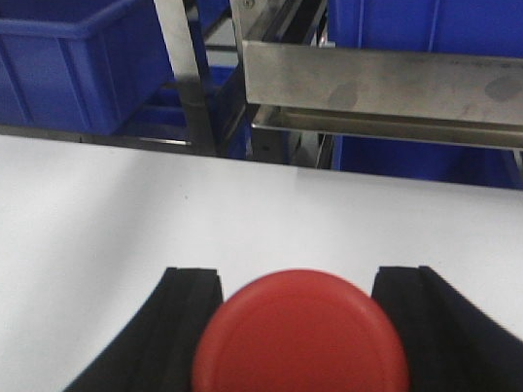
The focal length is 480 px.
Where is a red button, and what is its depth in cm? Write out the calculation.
Position in the image: (301, 349)
Opposite edges: (198, 346), (401, 346)
Size in the image = 401 - 198 = 203 px
Physical size ~ 3.7 cm
Distance = focal length * physical size / size in the image = 480 * 3.7 / 203 = 8.7 cm
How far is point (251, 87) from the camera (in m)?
0.510
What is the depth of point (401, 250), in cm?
51.9
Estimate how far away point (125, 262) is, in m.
0.522
